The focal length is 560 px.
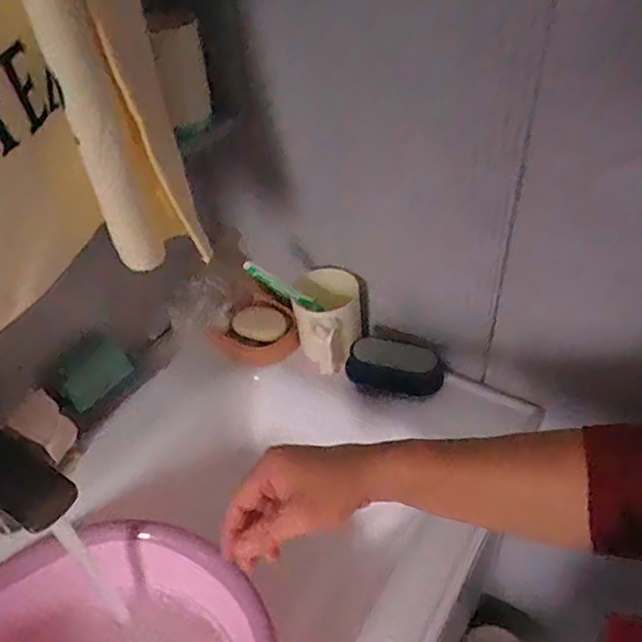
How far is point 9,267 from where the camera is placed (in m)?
0.410

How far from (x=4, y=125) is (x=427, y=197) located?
42.5cm

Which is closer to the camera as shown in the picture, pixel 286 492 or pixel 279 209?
pixel 286 492

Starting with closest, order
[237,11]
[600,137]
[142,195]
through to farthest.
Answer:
[600,137]
[142,195]
[237,11]

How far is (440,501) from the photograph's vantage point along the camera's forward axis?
414 millimetres

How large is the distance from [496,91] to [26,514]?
1.524 feet

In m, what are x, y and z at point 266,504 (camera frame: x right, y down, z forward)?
(-0.040, 0.132, 0.403)

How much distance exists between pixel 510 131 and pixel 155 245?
1.013ft

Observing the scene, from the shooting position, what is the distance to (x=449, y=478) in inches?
16.06

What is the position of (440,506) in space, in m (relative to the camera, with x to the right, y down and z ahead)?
(0.089, 0.138, 0.416)

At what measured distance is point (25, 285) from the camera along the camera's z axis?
1.388 ft

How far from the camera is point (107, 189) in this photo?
435 mm

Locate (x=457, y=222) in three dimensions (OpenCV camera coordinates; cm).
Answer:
(15.7, -11.4, 64.5)

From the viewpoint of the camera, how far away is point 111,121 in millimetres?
409

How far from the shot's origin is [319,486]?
398 mm

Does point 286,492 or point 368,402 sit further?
point 368,402

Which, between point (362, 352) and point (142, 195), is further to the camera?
point (362, 352)

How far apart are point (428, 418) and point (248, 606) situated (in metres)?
0.280

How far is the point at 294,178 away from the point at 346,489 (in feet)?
1.376

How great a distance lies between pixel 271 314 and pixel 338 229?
14.5cm

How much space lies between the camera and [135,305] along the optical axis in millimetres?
701

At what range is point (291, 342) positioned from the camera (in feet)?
2.334

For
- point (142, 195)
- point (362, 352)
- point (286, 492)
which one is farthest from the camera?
point (362, 352)
